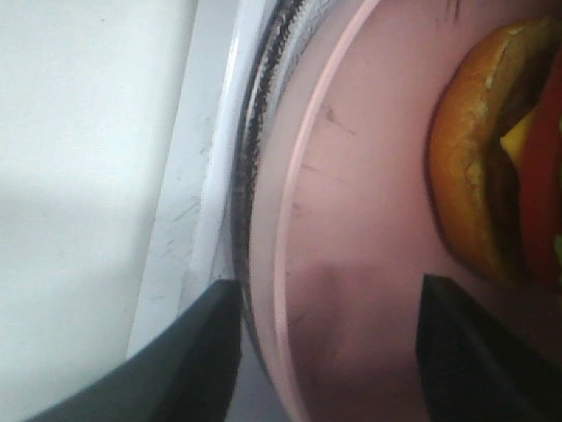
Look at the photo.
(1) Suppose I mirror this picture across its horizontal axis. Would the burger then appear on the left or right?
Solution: right
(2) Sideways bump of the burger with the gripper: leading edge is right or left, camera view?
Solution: right
